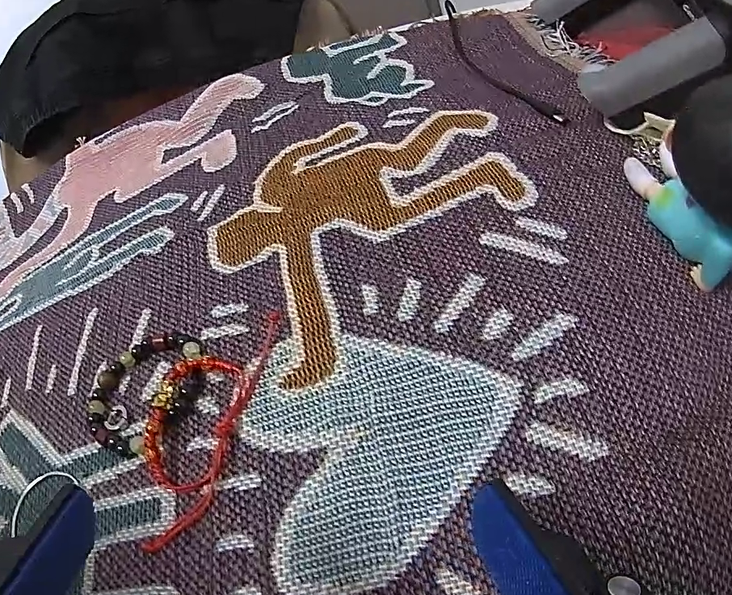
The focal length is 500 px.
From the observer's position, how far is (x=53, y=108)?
0.496 m

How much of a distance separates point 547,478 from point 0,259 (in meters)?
0.467

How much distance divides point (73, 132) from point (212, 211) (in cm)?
39.8

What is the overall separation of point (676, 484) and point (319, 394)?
14.0 cm

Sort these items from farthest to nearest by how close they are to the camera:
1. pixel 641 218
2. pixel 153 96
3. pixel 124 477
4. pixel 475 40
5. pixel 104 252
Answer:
pixel 153 96
pixel 475 40
pixel 104 252
pixel 641 218
pixel 124 477

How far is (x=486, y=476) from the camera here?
0.511 feet

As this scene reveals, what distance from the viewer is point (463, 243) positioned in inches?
8.97

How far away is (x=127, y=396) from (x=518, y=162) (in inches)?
9.30

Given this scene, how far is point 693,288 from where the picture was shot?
0.181 m

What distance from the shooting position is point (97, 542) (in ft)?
0.556

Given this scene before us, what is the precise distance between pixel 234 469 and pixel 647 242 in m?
0.205

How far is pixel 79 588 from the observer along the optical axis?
0.509 ft

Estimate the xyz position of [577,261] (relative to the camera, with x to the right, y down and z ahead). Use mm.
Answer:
(93, -17, 205)

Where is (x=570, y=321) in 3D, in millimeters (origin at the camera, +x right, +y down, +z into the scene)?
(82, 8, 187)

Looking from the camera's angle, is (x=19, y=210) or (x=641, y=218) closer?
(x=641, y=218)

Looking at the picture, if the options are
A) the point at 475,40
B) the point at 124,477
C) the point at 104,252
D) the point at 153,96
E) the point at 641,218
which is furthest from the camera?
the point at 153,96

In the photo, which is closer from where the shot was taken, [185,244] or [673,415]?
[673,415]

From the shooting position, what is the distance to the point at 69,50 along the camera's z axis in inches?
19.71

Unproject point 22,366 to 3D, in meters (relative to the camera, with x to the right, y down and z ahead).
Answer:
(-0.216, 0.040, 0.258)

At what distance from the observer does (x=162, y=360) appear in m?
0.229

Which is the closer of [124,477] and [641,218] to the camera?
[124,477]

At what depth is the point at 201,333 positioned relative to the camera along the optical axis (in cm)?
23.3

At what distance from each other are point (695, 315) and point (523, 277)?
78 millimetres
